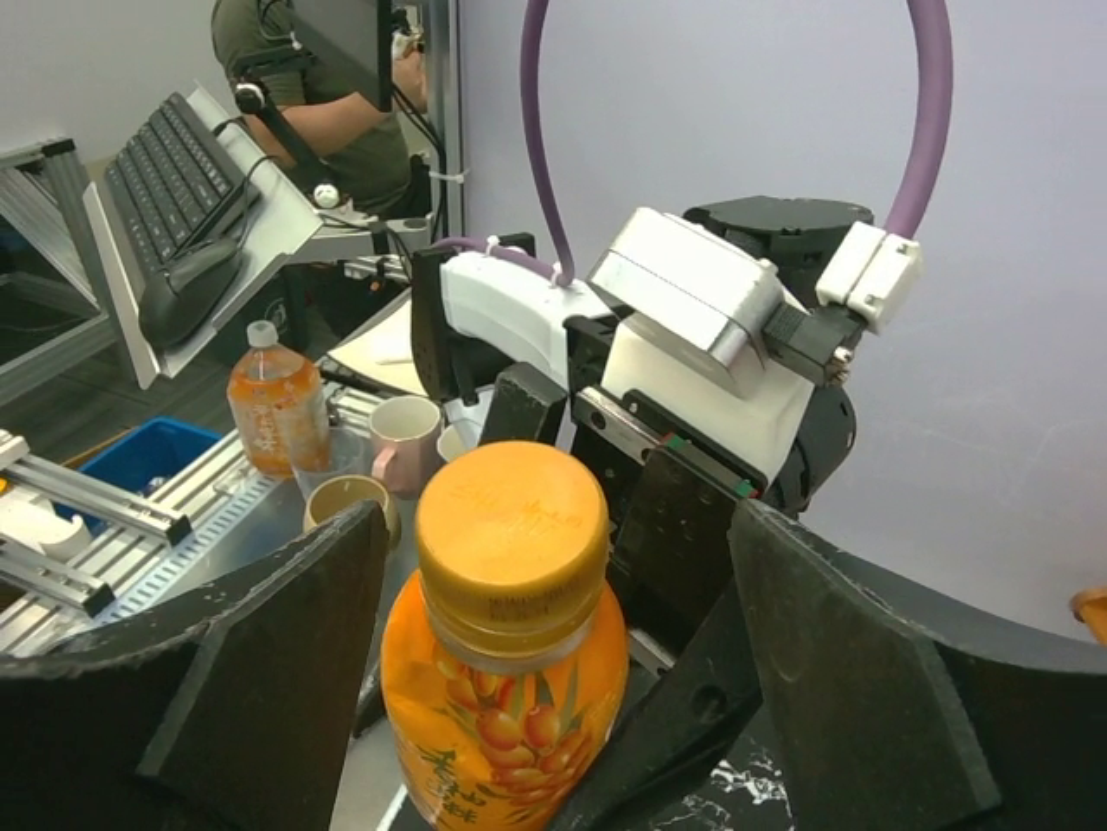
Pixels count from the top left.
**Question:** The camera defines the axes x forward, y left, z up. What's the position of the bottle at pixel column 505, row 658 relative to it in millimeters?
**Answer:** (139, 11, -48)

